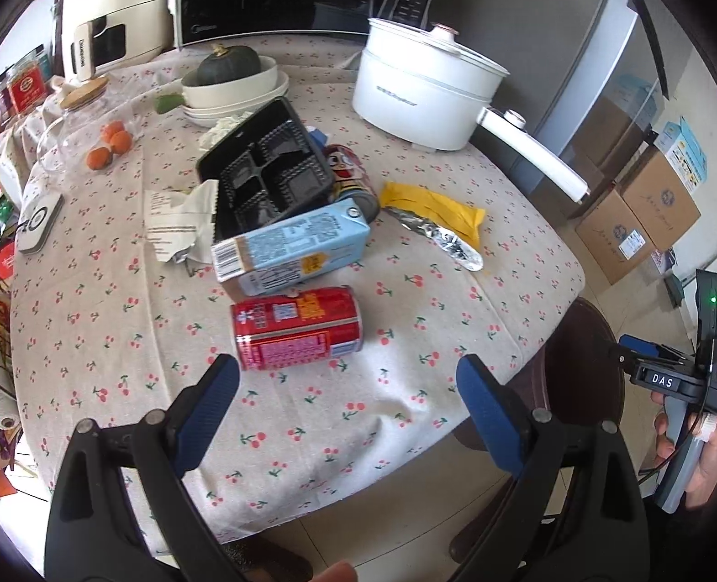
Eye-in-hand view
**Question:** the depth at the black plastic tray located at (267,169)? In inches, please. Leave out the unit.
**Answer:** 8.7

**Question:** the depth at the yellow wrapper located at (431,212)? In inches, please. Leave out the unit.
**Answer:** 11.0

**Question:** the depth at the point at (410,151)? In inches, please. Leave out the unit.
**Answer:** 15.0

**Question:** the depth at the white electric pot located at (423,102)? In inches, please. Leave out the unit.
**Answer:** 12.4

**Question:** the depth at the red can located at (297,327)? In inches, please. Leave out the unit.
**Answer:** 6.7

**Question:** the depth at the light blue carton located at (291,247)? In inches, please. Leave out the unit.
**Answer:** 7.6

